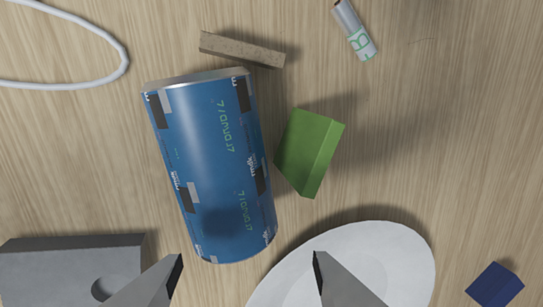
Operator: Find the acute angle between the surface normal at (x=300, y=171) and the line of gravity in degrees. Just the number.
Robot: 90
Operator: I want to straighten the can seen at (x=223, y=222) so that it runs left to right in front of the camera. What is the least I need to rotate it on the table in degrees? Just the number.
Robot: 80
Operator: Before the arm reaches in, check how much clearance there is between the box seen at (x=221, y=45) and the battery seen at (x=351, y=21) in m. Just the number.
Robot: 0.054
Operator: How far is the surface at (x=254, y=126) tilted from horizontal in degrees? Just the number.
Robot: 54
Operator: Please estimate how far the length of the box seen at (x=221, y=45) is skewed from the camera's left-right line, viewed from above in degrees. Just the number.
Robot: 12
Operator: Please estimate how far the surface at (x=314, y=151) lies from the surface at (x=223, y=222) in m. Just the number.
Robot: 0.071
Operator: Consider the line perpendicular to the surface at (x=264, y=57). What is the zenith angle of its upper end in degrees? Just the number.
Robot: 0
